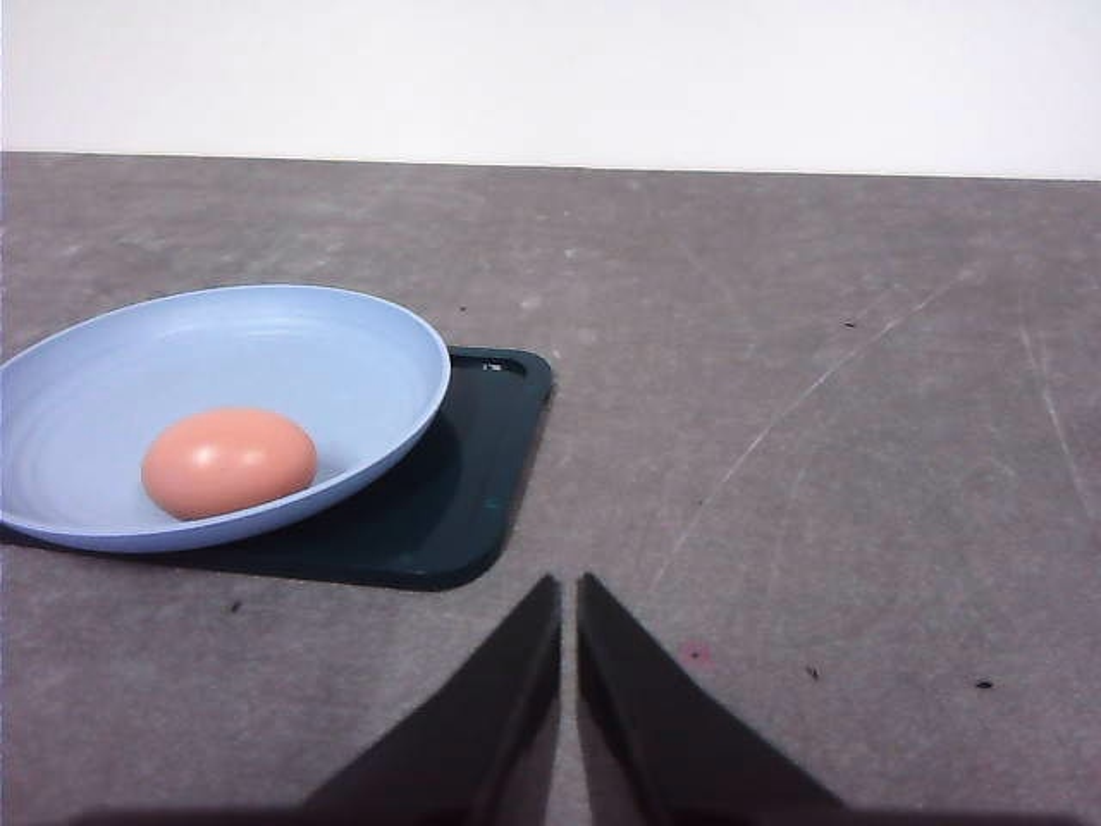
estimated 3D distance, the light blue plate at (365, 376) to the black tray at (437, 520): 11 cm
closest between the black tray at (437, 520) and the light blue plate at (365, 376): the black tray
